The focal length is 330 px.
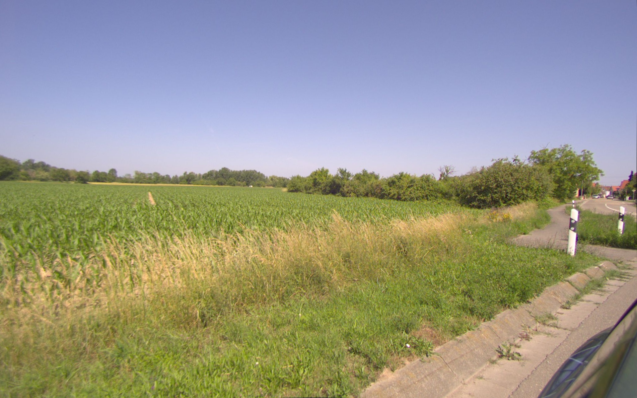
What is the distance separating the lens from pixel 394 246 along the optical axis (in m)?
7.06

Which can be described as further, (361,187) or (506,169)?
(361,187)

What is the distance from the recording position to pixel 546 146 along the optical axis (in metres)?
58.4

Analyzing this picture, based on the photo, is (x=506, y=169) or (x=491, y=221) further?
(x=506, y=169)

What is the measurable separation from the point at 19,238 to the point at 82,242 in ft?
4.01

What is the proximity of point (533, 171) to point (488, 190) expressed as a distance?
5512mm

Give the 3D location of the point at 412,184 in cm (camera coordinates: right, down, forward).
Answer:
(1718, -172, 5755)

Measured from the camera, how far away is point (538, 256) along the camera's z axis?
6.61 metres

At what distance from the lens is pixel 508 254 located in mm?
6847

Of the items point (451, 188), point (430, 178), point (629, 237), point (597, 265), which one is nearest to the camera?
point (597, 265)

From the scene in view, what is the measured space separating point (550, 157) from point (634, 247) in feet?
188

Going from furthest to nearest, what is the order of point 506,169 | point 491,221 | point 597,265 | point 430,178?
1. point 430,178
2. point 506,169
3. point 491,221
4. point 597,265

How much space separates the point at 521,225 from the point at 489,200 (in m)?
31.8

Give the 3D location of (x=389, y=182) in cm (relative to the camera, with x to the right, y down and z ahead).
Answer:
(1460, -231, 6442)

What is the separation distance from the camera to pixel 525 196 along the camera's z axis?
131 feet

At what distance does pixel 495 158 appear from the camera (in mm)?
46671

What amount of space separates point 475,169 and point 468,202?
5.22m

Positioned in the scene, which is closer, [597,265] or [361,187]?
[597,265]

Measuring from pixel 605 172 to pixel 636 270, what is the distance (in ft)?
202

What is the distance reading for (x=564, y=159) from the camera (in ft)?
184

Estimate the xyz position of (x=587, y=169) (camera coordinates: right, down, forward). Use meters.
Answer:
(45.88, -4.08, 55.24)

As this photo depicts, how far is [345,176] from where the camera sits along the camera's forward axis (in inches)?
3061

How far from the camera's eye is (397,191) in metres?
59.0
